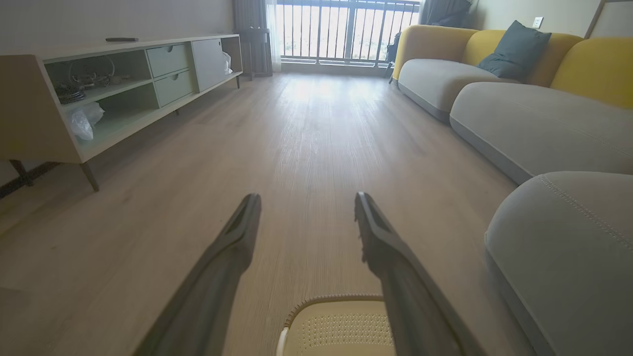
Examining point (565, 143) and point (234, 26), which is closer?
point (565, 143)

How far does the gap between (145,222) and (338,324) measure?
0.700 metres

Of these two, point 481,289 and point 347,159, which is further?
point 347,159

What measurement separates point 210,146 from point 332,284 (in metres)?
0.971

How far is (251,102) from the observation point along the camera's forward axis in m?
1.988

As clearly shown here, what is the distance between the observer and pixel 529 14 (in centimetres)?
183.9

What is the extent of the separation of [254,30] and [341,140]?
6.432 feet

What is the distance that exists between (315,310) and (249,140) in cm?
107.5

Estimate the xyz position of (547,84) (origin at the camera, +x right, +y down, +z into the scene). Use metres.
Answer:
(1.390, -0.517, 1.380)

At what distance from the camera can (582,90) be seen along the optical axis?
3.840 feet

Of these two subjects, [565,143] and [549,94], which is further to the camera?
[549,94]

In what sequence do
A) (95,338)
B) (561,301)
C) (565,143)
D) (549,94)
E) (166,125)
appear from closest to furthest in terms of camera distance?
(561,301)
(95,338)
(565,143)
(549,94)
(166,125)

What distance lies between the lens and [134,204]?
86.2 cm

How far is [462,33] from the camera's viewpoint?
2169mm

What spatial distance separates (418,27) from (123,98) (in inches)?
96.24

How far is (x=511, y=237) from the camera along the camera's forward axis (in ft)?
1.768

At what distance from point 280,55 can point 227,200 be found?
2.797 meters

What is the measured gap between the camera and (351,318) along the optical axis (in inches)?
18.30

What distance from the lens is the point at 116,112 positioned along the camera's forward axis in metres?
1.135

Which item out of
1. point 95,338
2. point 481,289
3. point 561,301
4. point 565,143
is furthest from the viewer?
point 565,143

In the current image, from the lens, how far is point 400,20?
9.851 ft

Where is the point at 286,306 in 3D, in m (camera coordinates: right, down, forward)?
(-0.067, 0.324, 0.571)

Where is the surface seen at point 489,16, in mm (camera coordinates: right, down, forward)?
(1729, -1531, 2311)
